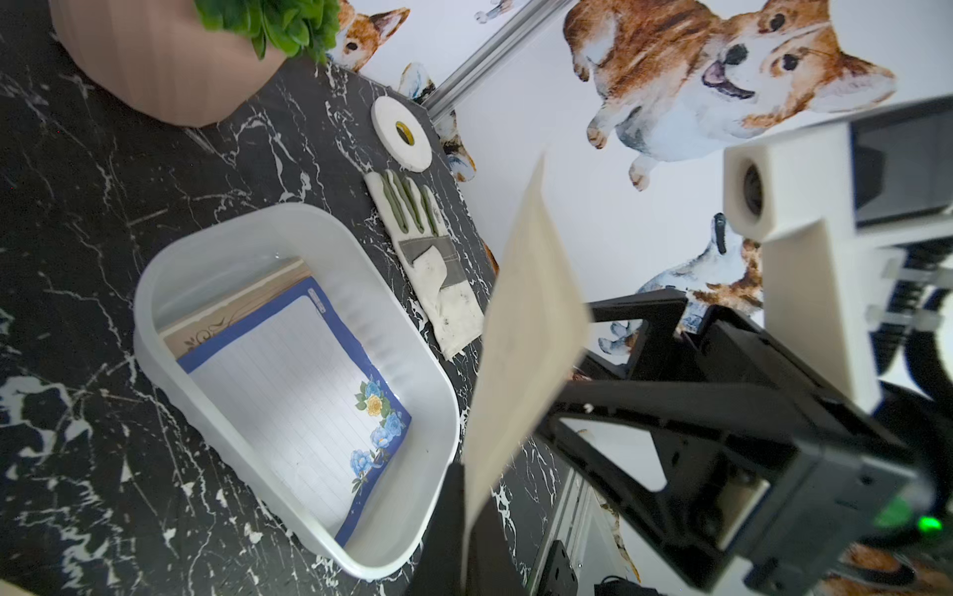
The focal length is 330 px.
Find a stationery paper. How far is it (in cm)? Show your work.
Location: (286, 373)
Edge pixels: (244, 318), (378, 478)
Span in pixels = √((378 − 244)² + (478 − 318)²) = 209 px
Actual span ≈ 16.6 cm
Depth = focal length × actual span / span in pixels = 330 × 16.6 / 209 = 26.2 cm
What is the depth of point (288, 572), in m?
0.23
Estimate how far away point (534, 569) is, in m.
0.44
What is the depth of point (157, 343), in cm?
16.5
